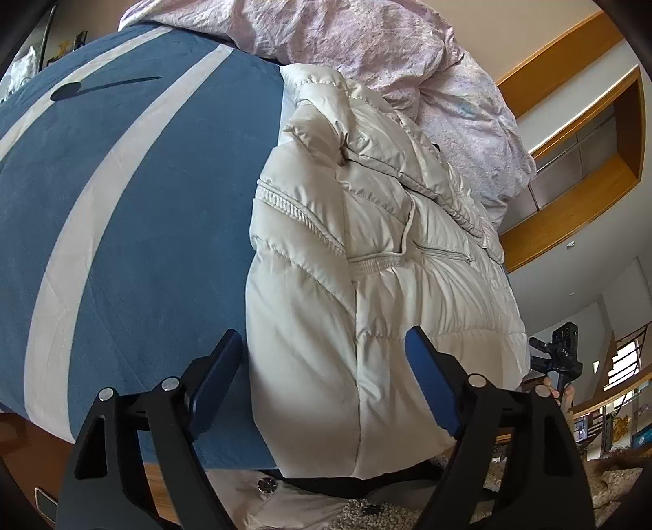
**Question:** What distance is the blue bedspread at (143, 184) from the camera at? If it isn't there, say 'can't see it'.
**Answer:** In this image, the depth of the blue bedspread at (143, 184) is roughly 119 mm.

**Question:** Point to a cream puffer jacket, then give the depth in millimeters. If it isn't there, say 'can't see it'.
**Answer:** (367, 245), 162 mm

